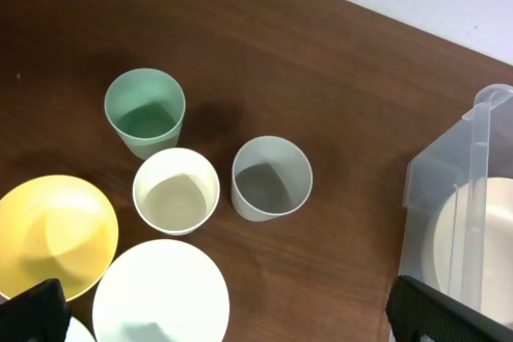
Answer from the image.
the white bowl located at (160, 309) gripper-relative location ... left 7.1 cm / down 19.7 cm / forward 17.4 cm
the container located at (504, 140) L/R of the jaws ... right
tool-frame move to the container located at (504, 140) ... right 29.4 cm / down 5.1 cm / forward 27.0 cm
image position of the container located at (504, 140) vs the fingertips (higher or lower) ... higher
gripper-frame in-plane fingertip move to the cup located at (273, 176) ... right 4.8 cm / down 9.7 cm
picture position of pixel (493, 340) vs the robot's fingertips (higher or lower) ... lower
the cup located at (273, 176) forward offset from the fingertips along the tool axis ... 27.6 cm
